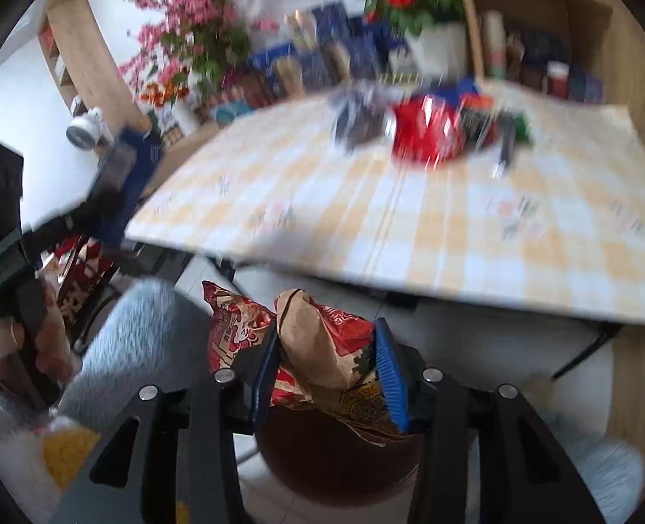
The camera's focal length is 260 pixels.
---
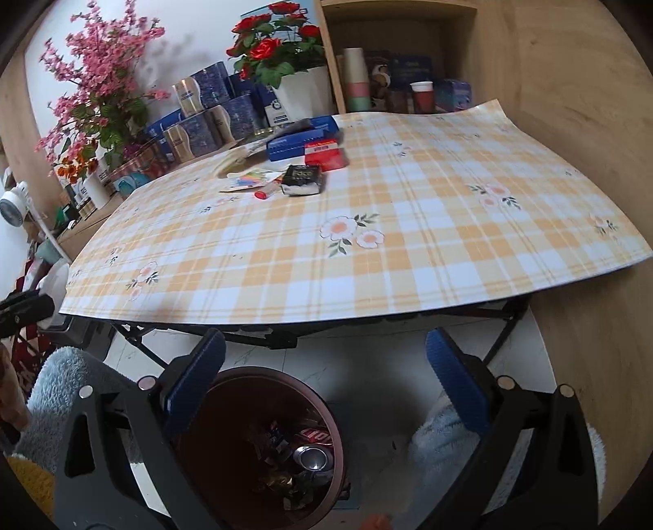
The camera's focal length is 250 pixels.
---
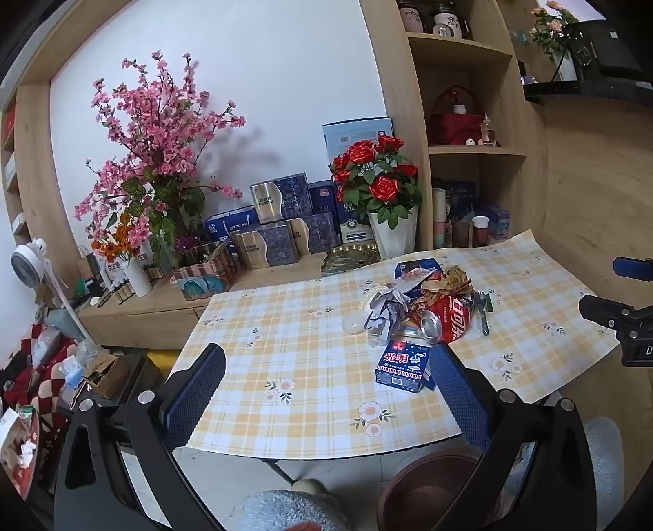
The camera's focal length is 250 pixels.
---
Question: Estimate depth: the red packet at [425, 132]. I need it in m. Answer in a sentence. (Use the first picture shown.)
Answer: The z-distance from the camera to the red packet at [425, 132] is 0.283 m.

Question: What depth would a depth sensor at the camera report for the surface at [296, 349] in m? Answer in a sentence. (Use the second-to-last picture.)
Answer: The z-distance from the camera to the surface at [296, 349] is 0.709 m.

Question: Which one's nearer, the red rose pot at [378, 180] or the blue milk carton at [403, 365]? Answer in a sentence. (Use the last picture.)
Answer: Checking the red rose pot at [378, 180] against the blue milk carton at [403, 365], the one with less depth is the blue milk carton.

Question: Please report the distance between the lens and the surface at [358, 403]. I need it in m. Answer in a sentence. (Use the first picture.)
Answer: The image puts the surface at [358, 403] at a depth of 0.112 m.

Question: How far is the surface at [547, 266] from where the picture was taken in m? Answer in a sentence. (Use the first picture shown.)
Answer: Along the camera's viewing axis, the surface at [547, 266] is 0.164 m out.

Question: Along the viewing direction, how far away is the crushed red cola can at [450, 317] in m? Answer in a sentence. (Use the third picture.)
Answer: The estimated depth of the crushed red cola can at [450, 317] from the camera is 0.461 m.

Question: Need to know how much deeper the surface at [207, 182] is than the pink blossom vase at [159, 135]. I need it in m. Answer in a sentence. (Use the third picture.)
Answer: Seen from the camera, the surface at [207, 182] lies further off than the pink blossom vase at [159, 135] by about 0.388 m.

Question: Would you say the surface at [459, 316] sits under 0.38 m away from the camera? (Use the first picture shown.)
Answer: No

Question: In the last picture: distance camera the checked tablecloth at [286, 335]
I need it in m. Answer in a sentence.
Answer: Along the camera's viewing axis, the checked tablecloth at [286, 335] is 0.586 m out.

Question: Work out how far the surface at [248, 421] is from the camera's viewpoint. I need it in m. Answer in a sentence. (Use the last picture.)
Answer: Measured from the camera, the surface at [248, 421] is 0.388 m away.

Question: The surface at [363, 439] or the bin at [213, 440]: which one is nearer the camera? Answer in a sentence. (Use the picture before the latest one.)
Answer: Between the surface at [363, 439] and the bin at [213, 440], the one more in the foreground is the bin at [213, 440].

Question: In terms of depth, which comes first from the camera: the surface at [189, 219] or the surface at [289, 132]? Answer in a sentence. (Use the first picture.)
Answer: Comparing how far the surface at [189, 219] and the surface at [289, 132] are from the camera, the nearer is the surface at [189, 219].

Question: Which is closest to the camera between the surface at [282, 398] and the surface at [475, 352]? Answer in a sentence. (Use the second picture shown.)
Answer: Of the surface at [282, 398] and the surface at [475, 352], the lower depth value goes to the surface at [282, 398].

